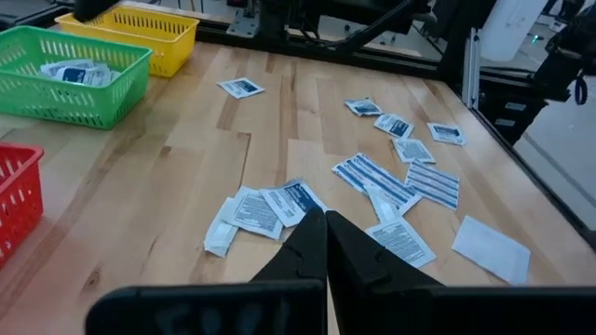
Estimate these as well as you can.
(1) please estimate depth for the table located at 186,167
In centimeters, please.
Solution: 29.7 cm
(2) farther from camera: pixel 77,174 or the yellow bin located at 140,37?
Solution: the yellow bin located at 140,37
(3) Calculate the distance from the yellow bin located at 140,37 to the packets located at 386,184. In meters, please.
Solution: 0.360 m
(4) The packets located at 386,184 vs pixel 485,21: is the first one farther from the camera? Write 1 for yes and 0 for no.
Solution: 0
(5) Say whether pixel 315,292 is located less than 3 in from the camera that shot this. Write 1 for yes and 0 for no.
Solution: 1
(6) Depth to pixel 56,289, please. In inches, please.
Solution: 7.5 in
